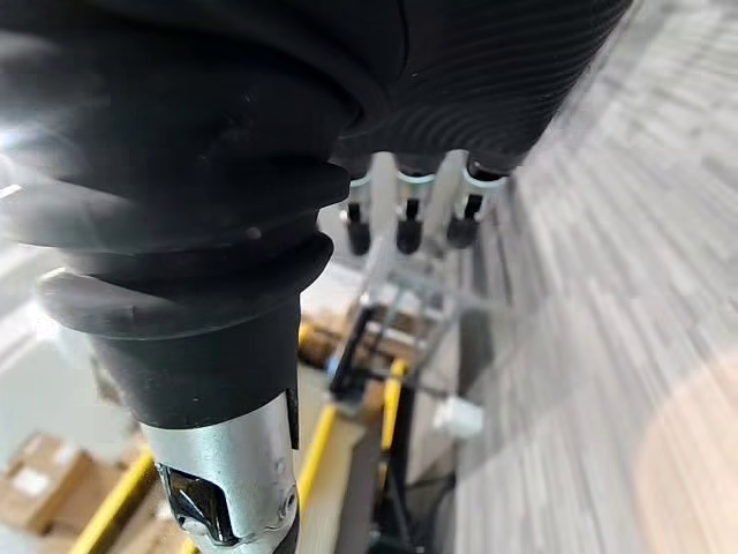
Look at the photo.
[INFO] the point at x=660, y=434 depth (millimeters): 714
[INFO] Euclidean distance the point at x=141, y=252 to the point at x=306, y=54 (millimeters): 34
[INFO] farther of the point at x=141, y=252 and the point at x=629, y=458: point at x=629, y=458
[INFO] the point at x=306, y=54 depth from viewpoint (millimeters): 46
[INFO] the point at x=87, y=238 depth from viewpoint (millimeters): 44
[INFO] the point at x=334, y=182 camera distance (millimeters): 61
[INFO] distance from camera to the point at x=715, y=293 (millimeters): 704
